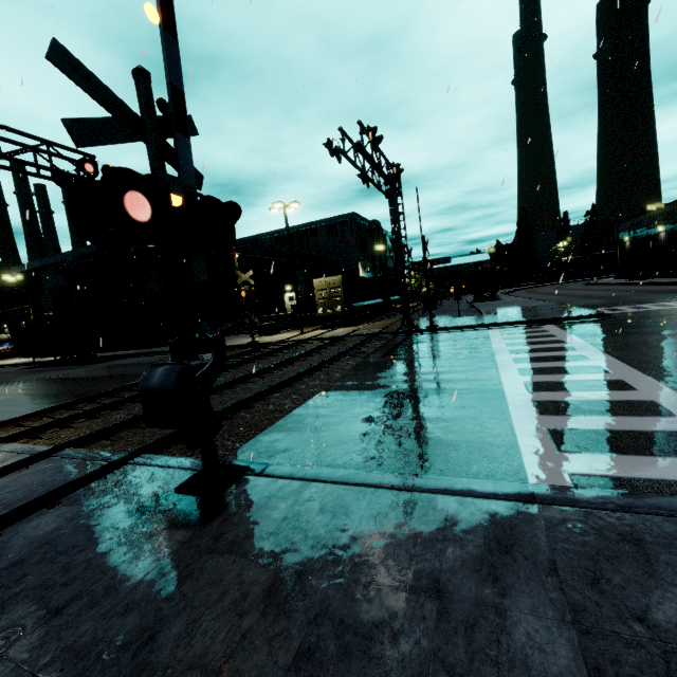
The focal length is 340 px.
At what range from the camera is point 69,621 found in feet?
8.63

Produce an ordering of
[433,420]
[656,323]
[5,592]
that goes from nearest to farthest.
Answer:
1. [5,592]
2. [433,420]
3. [656,323]

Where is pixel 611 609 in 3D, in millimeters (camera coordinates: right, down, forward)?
(1766, 1752, 2186)

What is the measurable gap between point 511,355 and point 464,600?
9723mm

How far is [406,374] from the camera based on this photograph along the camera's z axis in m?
10.1

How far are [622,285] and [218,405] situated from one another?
152 feet

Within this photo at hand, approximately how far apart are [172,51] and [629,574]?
7197 mm

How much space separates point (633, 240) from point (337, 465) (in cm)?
5783

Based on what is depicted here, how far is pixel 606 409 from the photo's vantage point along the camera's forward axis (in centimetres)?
586

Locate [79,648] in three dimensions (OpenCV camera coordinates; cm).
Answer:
(-183, 219, 239)

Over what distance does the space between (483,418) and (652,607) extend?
4066 mm

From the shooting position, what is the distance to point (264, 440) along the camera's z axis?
6.46m

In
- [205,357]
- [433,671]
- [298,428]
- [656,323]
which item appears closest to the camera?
[433,671]

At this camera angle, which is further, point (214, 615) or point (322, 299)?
point (322, 299)

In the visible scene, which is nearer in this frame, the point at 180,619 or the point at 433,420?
the point at 180,619

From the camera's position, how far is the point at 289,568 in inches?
113

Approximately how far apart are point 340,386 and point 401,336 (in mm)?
9833

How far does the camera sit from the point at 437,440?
552cm

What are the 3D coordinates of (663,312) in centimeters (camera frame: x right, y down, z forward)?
(1494, -119, 1555)

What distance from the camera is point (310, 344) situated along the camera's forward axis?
66.3ft

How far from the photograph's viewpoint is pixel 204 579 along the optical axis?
2881 mm

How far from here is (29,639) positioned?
252 centimetres

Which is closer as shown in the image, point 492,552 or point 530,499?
point 492,552
